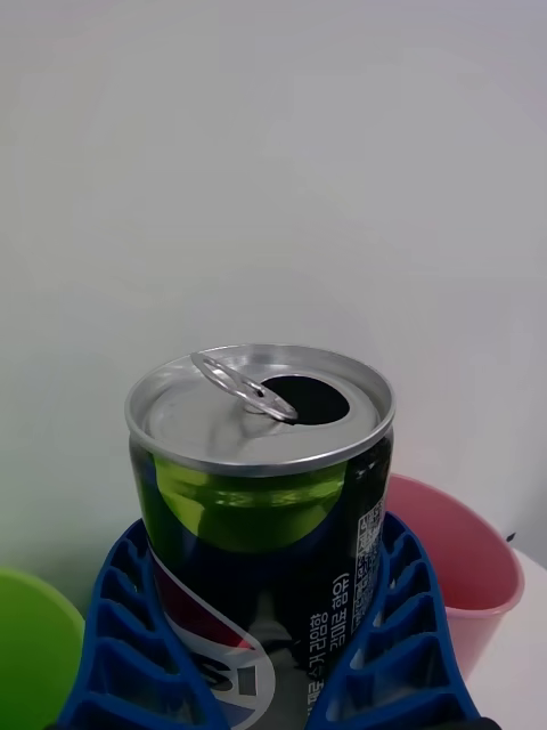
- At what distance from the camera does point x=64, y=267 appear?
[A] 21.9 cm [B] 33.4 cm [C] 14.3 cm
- A
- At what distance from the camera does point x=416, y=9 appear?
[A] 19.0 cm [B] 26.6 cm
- B
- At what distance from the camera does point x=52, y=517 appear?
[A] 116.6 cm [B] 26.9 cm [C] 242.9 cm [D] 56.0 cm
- B
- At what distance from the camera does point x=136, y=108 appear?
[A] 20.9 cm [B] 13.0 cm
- A
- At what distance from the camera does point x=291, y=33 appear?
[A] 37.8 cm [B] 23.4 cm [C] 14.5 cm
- B
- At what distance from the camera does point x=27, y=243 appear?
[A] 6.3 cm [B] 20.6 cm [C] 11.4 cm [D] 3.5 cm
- B
